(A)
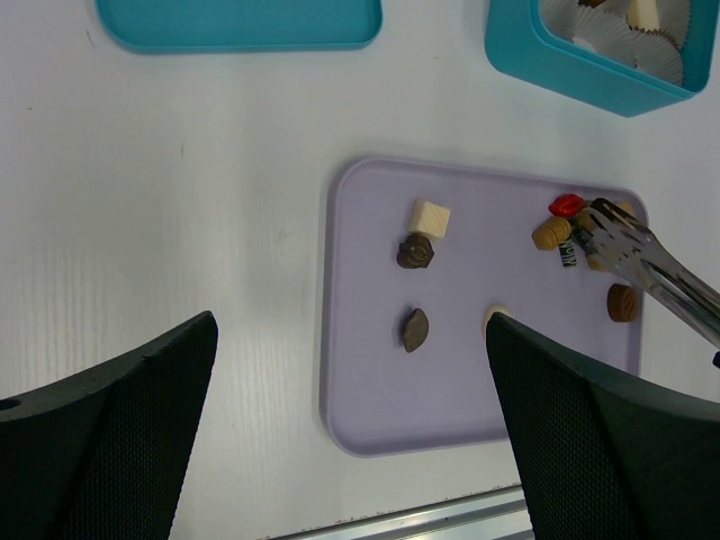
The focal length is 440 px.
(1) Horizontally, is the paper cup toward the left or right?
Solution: right
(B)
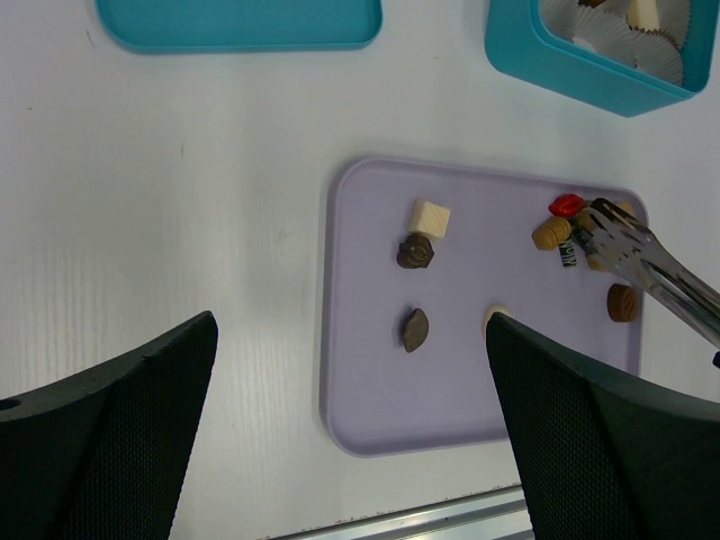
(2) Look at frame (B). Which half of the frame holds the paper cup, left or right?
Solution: right
